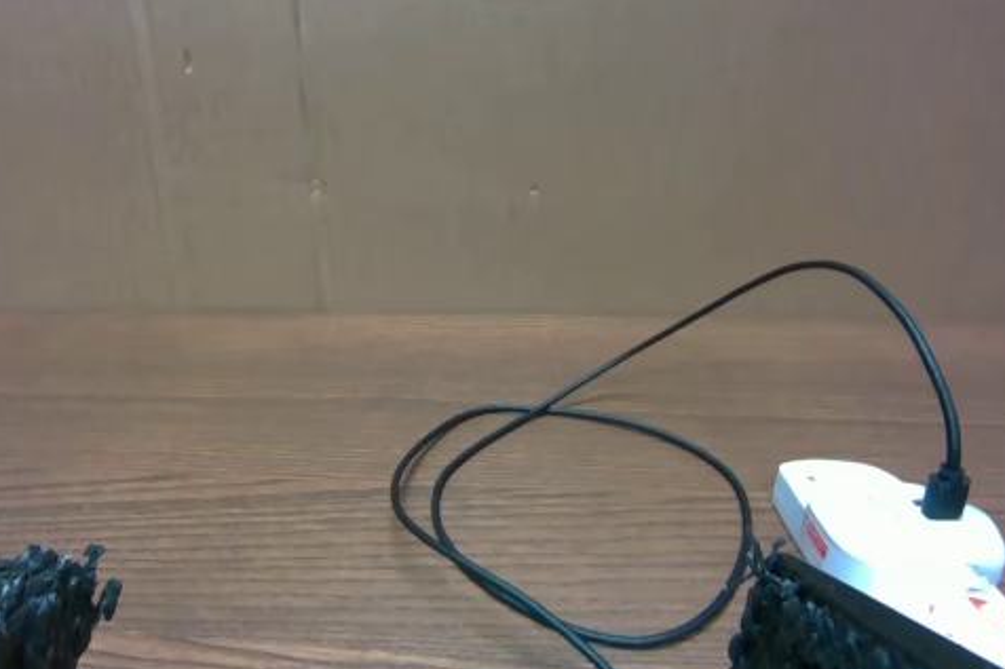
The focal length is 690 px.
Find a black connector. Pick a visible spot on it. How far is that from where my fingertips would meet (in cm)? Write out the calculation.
Where the fingertips would meet: pixel (421, 588), depth ≈ 9.5 cm
Black connector: pixel (946, 486), depth ≈ 29.9 cm
Forward = object depth - fingertip depth = 29.9 - 9.5 = 20.4 cm
Right of the fingertips ≈ 23.1 cm
Down from the fingertips ≈ 3.1 cm
Straight-line distance = √(forward² + right² + down²) = √(20.4² + 23.1² + 3.1²) = 31.0 cm
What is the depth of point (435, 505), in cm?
38.6
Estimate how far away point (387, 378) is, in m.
0.518
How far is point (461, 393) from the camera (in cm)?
49.5
